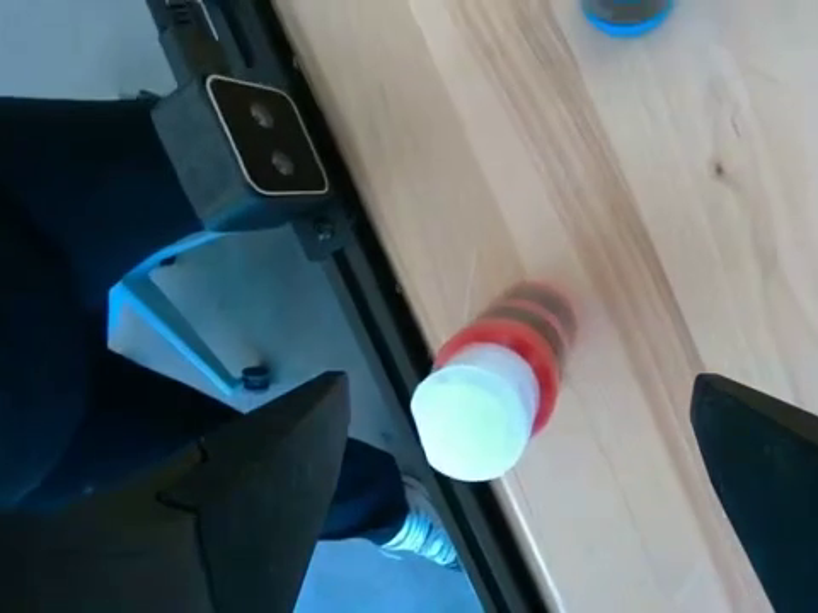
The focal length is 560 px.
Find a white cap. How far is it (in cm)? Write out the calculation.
Position in the image: (474, 399)
Opposite edges: (426, 453), (534, 375)
Size in pixels = √((534 - 426)² + (453 - 375)²) = 133 px
Real size ≈ 3.1 cm
Depth = focal length × real size / size in pixels = 560 × 3.1 / 133 = 13.1 cm
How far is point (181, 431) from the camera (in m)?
0.726
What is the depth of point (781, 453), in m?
0.080
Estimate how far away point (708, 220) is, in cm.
19.2
